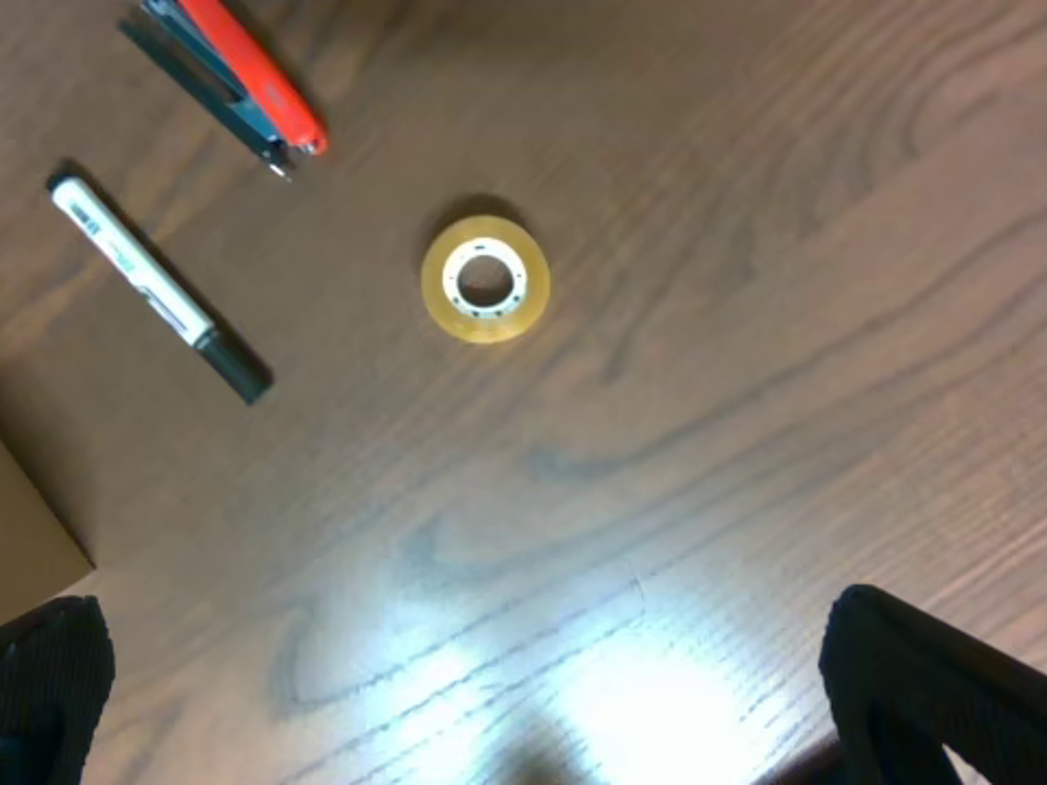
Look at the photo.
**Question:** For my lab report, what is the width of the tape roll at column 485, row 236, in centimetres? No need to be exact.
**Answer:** 6

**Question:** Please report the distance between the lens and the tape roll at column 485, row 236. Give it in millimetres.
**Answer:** 306

